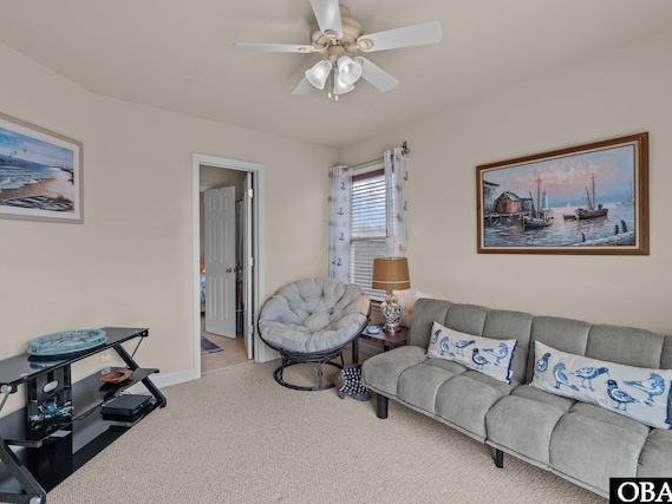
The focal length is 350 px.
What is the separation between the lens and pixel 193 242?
11.0 feet

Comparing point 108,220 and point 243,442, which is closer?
point 243,442

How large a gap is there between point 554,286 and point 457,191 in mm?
1106

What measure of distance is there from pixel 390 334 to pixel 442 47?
2.30m

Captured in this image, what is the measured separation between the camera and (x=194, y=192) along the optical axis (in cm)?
333

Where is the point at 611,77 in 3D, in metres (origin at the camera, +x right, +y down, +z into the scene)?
(1.79, -1.14, 2.38)

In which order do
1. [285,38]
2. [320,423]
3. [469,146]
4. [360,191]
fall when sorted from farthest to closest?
[360,191]
[469,146]
[320,423]
[285,38]

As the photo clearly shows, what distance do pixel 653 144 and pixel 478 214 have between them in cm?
114

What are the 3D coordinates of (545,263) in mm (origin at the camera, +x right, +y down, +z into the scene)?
(1558, 88, 2695)

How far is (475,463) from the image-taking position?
6.88ft

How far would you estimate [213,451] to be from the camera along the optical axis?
7.13 feet

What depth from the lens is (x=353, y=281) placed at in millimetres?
4331

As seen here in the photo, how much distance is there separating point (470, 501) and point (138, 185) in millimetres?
3262

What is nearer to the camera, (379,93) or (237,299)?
(379,93)

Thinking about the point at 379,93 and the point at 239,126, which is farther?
the point at 239,126

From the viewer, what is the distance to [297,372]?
3.58 meters

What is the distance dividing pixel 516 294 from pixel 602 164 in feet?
3.52

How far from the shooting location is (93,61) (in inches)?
89.8

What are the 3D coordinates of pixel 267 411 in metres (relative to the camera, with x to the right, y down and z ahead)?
(-0.54, 1.25, 2.72)

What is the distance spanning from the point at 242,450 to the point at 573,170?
2.92 meters

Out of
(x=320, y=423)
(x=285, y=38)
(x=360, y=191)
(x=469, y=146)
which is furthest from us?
(x=360, y=191)

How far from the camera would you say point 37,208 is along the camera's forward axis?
7.46 ft

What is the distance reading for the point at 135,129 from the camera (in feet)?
9.76
